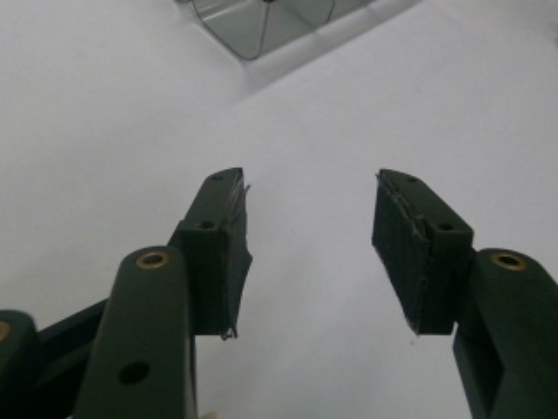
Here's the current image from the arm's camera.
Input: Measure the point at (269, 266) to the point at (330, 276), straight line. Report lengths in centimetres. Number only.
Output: 2.8
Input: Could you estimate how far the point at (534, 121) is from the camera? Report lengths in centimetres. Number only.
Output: 25.3
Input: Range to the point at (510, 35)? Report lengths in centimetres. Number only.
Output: 29.8
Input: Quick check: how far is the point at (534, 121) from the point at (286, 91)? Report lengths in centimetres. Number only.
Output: 17.3
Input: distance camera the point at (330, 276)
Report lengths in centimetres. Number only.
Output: 17.2
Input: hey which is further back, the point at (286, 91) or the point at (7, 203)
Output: point at (286, 91)
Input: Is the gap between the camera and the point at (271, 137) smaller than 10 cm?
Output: no
